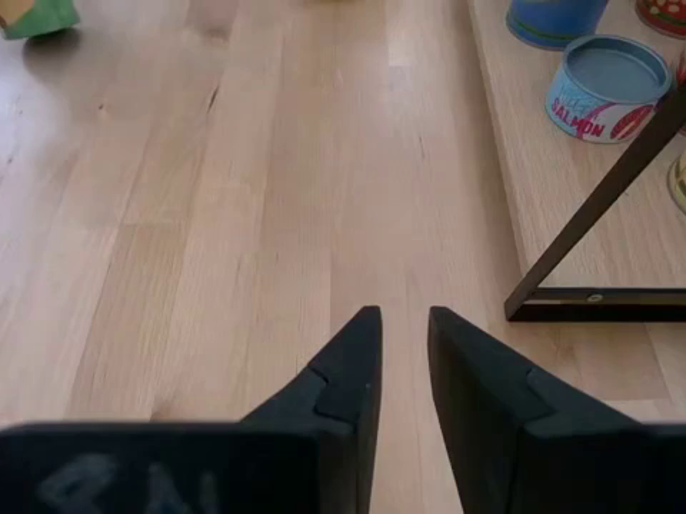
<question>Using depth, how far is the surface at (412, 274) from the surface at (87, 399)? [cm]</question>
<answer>19.3 centimetres</answer>
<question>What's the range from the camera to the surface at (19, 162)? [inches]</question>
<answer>13.7 inches</answer>
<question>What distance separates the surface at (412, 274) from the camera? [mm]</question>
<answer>287 millimetres</answer>
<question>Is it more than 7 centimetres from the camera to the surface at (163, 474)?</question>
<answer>No</answer>
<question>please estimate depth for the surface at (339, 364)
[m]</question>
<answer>0.074 metres</answer>
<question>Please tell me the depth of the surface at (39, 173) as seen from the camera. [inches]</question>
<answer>13.4 inches</answer>
